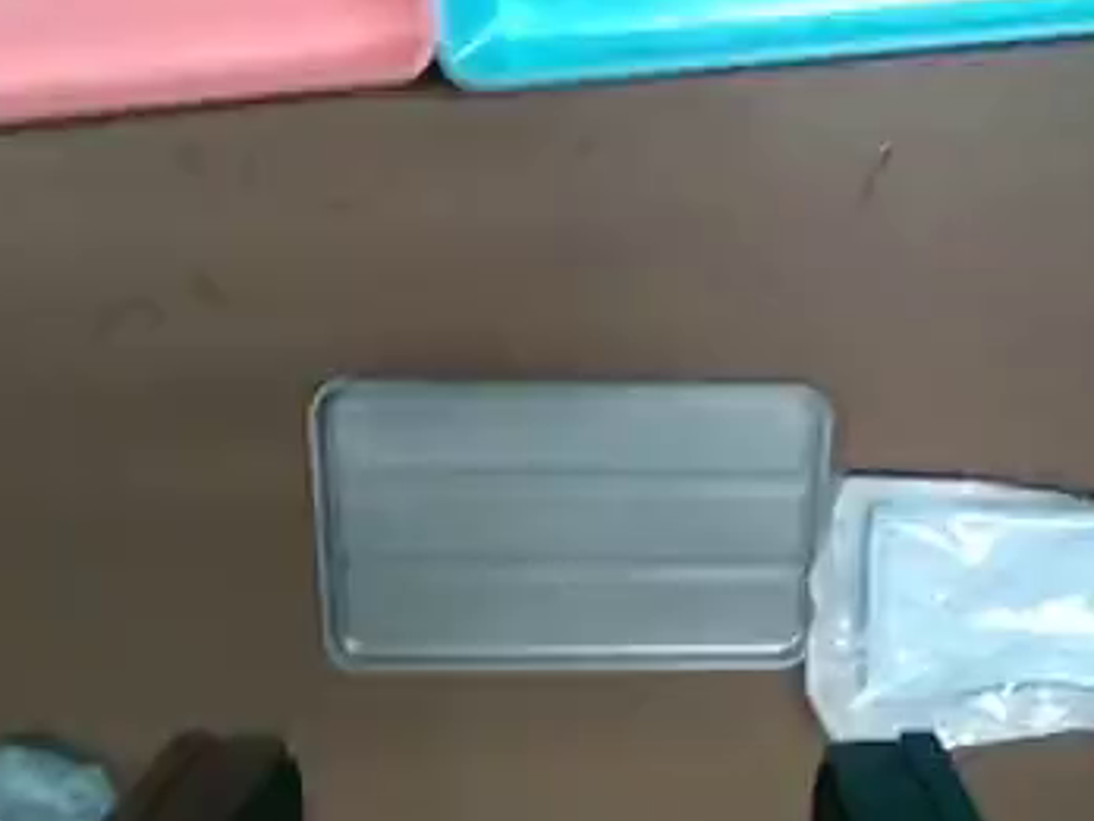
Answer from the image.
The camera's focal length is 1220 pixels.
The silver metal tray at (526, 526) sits 57 cm from the camera.
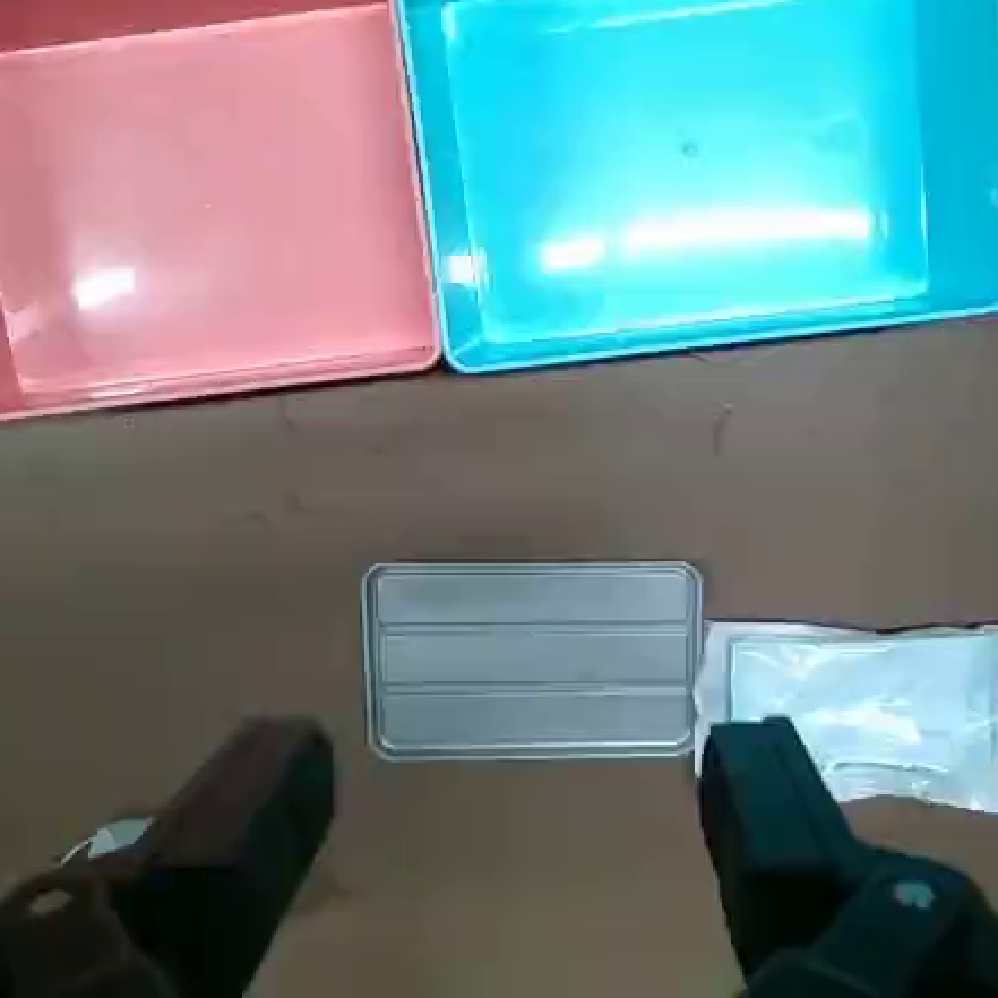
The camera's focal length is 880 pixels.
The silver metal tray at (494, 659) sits 62 cm from the camera.
